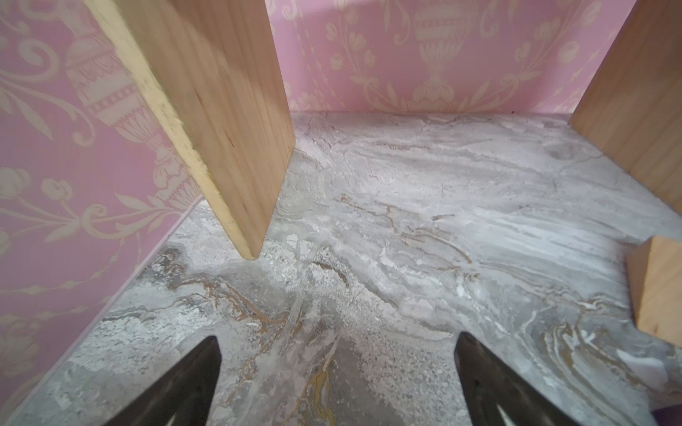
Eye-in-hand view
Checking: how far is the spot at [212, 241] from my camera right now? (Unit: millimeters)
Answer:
Maybe 241 millimeters.
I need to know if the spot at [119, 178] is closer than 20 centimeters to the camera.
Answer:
no
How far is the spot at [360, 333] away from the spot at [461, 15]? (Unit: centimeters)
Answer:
Around 39.4 centimeters.
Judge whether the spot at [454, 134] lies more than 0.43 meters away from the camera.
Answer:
no
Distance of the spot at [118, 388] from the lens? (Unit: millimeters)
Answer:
Depth: 160 millimeters.
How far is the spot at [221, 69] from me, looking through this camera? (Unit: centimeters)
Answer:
Somewhere near 17.1 centimeters.
